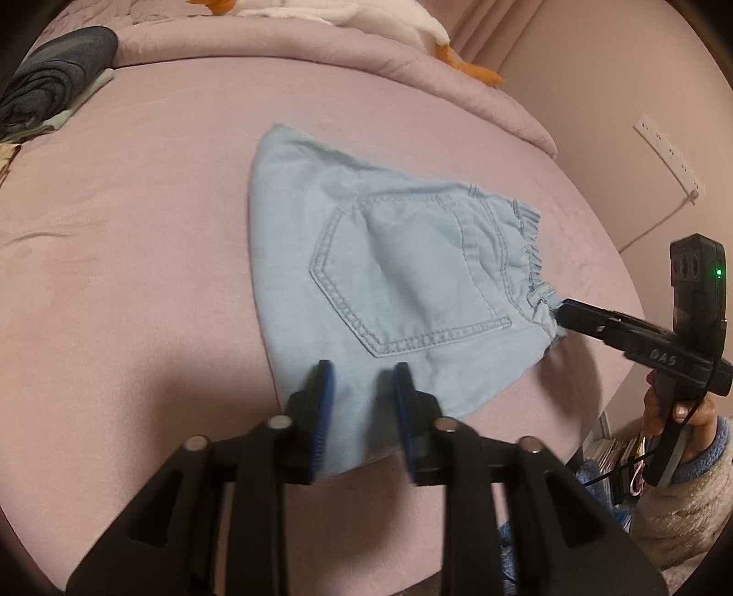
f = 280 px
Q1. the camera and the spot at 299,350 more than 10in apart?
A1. No

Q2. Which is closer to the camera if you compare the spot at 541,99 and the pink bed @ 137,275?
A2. pink bed @ 137,275

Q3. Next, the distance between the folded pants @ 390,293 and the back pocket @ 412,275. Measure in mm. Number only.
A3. 16

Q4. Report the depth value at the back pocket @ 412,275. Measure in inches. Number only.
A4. 6

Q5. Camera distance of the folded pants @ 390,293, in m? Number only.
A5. 0.15

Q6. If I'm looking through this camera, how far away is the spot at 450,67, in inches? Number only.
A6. 21

